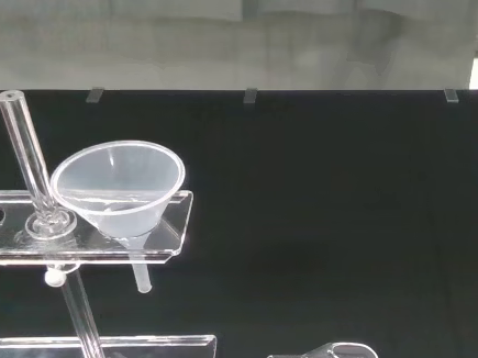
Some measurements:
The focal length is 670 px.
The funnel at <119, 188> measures 74 mm across.
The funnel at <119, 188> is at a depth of 492 mm.
